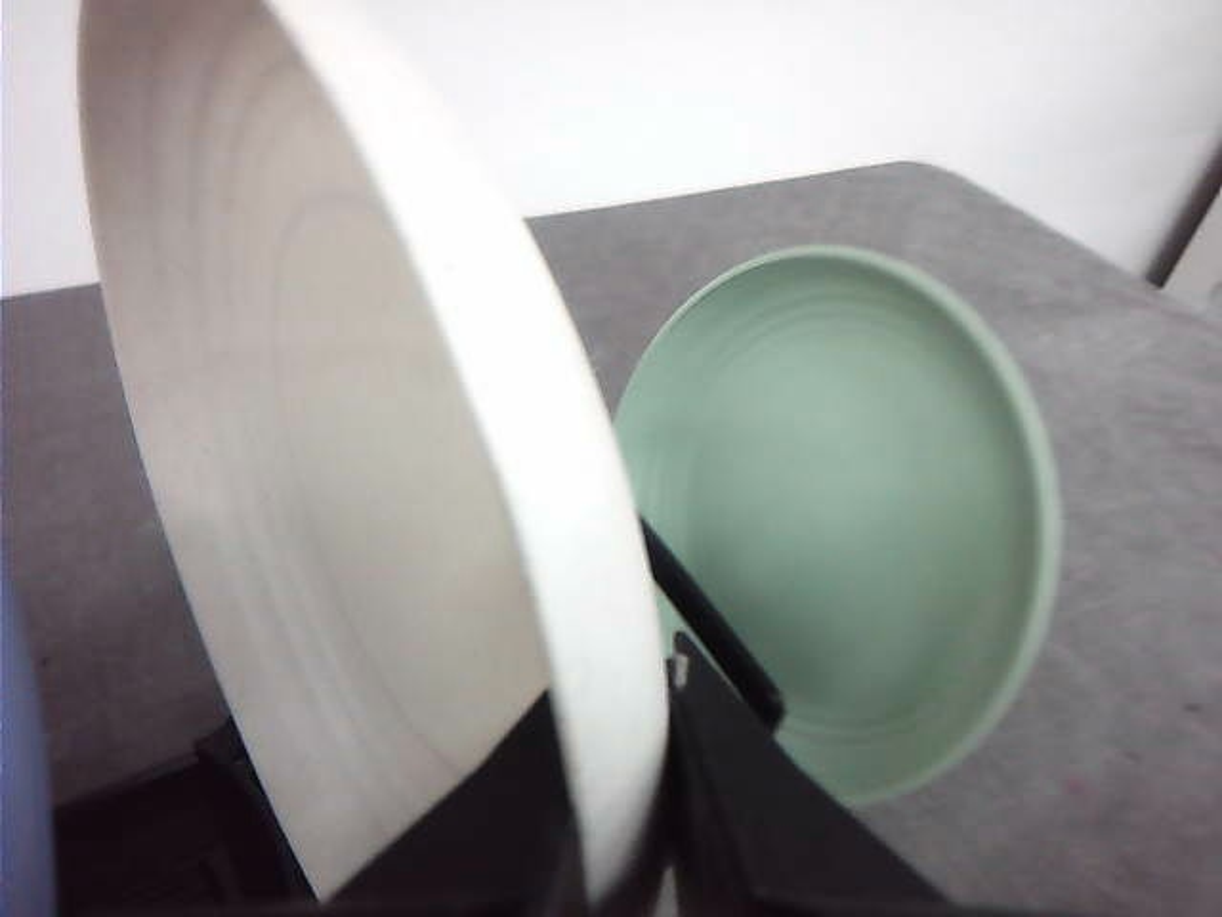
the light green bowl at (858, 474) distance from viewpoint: 13 inches
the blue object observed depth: 6 inches
